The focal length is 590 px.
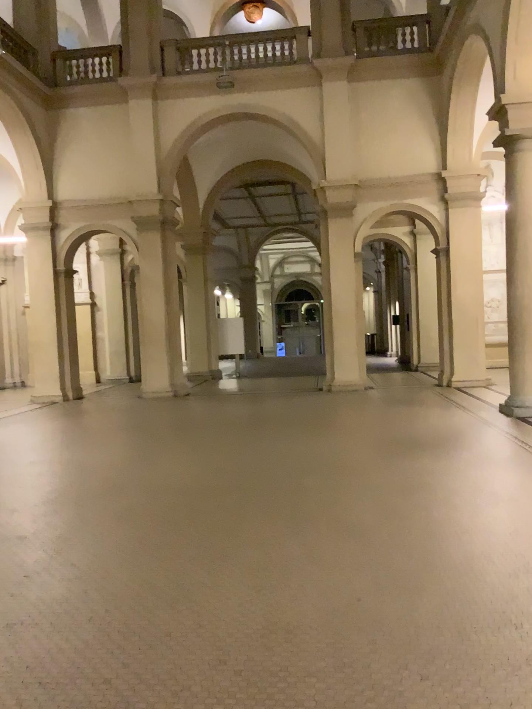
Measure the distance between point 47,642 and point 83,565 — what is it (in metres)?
0.92

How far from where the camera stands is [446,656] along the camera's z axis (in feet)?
8.43

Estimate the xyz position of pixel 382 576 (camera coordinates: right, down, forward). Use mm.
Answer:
(675, 1318, 3387)

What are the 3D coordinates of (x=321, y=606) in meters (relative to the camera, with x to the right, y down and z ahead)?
(0.29, 1.35, 3.06)

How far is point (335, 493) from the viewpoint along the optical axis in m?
5.00

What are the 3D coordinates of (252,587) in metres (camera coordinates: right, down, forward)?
(-0.07, 1.35, 3.31)

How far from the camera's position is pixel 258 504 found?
4820 mm

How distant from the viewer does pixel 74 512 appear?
15.7 feet

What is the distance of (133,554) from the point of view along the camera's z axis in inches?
153

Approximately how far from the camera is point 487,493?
4797mm

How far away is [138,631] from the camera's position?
288 cm

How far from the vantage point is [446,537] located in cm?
394

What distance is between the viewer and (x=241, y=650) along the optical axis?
2668 mm

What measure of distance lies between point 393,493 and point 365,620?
2.11m
